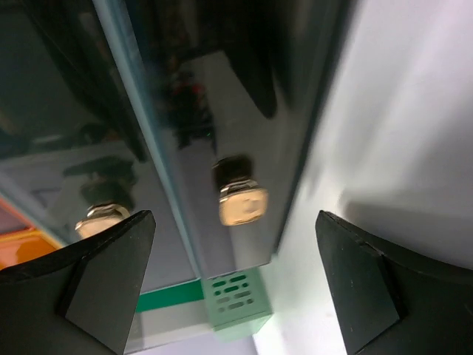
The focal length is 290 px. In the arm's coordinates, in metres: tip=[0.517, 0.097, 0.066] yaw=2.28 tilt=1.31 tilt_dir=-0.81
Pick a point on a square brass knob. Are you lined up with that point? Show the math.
Square brass knob: pixel (243, 203)
Going straight down, the gripper lands at: (338, 192)
Gap right in the image ≈ -0.015 m
Gap up in the image ≈ -0.015 m
Image right, in the arm's axes = (cos(yaw), sin(yaw)) = (cos(2.28), sin(2.28)) = (-0.651, 0.759)
Image up, in the arm's axes = (-sin(yaw), cos(yaw)) = (-0.759, -0.651)
Move = gap right · image right + gap up · image up = -0.015 · (-0.651, 0.759) + (-0.015) · (-0.759, -0.651) = (0.021, -0.002) m
Target = tip + move = (0.517, 0.097) + (0.021, -0.002) = (0.538, 0.095) m
Distance to move = √(0.021² + (-0.002)²) = 0.021 m
Lined up (within 0.02 m)? 0.021 ≥ 0.02, so no
